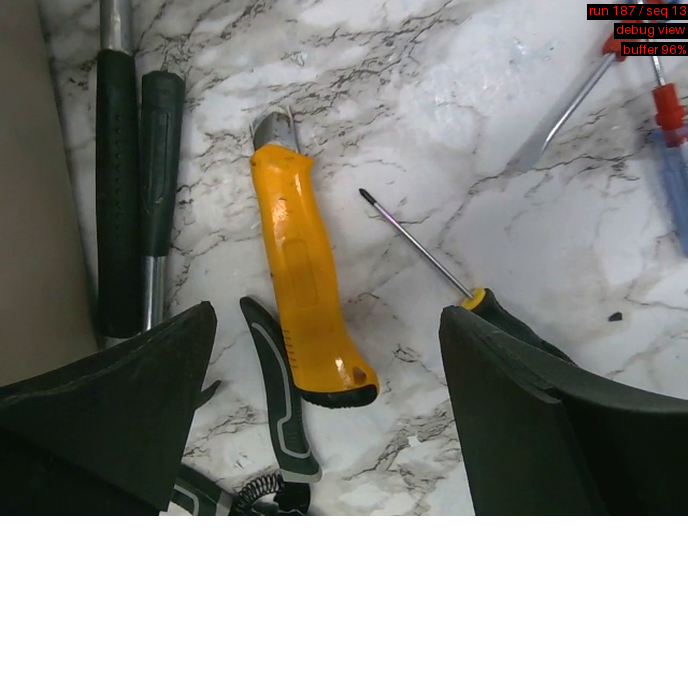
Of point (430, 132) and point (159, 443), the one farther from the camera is point (430, 132).
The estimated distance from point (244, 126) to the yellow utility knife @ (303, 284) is 78 mm.
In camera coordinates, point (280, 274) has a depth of 190 mm.
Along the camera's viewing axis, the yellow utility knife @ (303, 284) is 190 mm out.
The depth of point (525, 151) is 197 mm.
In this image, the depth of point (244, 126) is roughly 194 mm.
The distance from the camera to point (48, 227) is 171 mm.
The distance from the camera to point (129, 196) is 186 mm.
